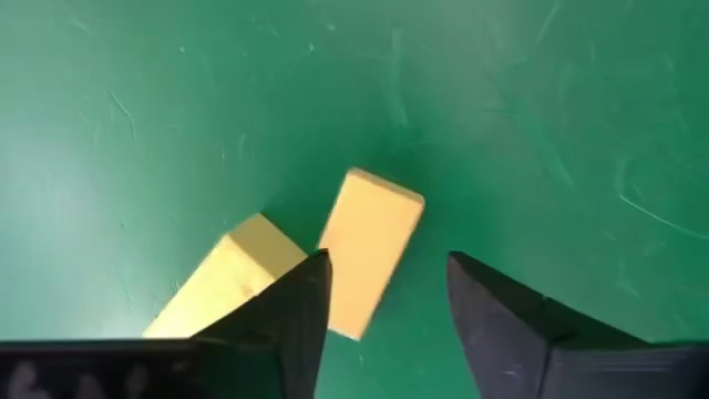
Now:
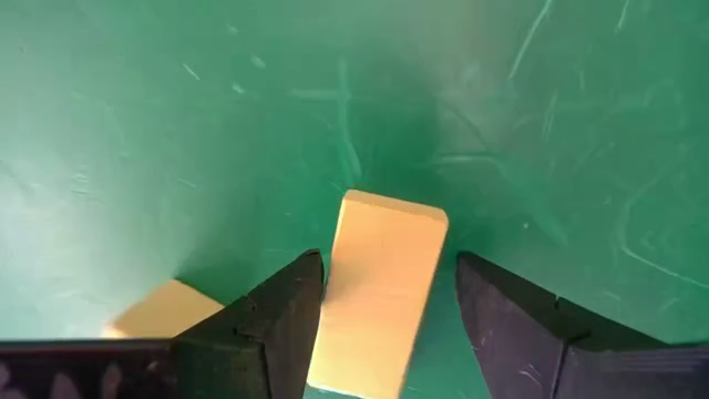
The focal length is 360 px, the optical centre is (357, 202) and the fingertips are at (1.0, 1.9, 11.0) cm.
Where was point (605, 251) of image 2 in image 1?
[604, 196]
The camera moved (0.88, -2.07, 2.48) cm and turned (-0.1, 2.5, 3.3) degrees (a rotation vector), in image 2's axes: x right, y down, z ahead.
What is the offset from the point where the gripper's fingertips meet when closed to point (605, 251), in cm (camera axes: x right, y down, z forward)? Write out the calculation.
In image 1: (604, 196)
Lens distortion: small
With the camera's turn undone = (604, 196) rotated by (0.1, -2.5, -3.3) degrees = (581, 182)
Parallax in y = 182 - 251 = -69 px
Pixels from centre = 182 - 202 = -20 px
Depth = (focal length × move down - pixels from centre × move ahead) / parallax = (360 × (-2.07) - (-20) × 2.48) / (-69) = (-745.2 - (-49.6)) / (-69) = -695.6 / (-69) = 10.1 cm
Right of the camera = (x - centre x) × depth / focal length = (605 - 357) × 10.1 / 360 = 7.0 cm
Down from the camera = (y - centre y) × depth / focal length = (251 - 202) × 10.1 / 360 = 1.4 cm
From the fingertips = (right, down, depth) - fingertips = (7.0, 1.4, 10.1) - (1.0, 1.9, 11.0) = (6.0, -0.5, -0.9) cm
Would the fingertips close on that exact spot? no
